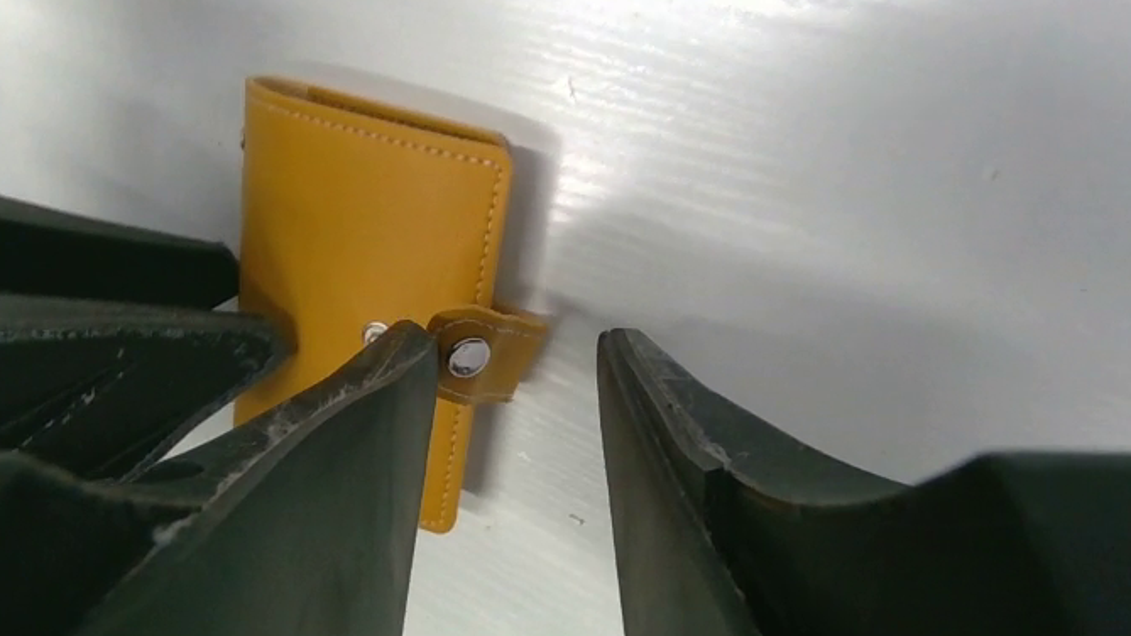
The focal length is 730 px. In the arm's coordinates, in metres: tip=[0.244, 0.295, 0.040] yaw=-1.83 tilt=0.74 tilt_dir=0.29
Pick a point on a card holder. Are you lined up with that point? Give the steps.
Card holder: at (376, 180)
Where the gripper would land, going straight down: (573, 297)
Offset right in the picture ~ -0.041 m
Offset up in the picture ~ 0.029 m
Picture right, in the arm's axes = (cos(yaw), sin(yaw)) = (cos(-1.83), sin(-1.83)) = (-0.256, -0.967)
Picture up, in the arm's axes = (-sin(yaw), cos(yaw)) = (0.967, -0.256)
Move = offset right * picture right + offset up * picture up = -0.041 * (-0.256, -0.967) + 0.029 * (0.967, -0.256) = (0.039, 0.032) m
Goal = tip + move = (0.244, 0.295) + (0.039, 0.032) = (0.283, 0.327) m
Distance to move = sqrt(0.039**2 + 0.032**2) = 0.050 m
Lined up (within 0.02 m)? 0.050 >= 0.02, so no
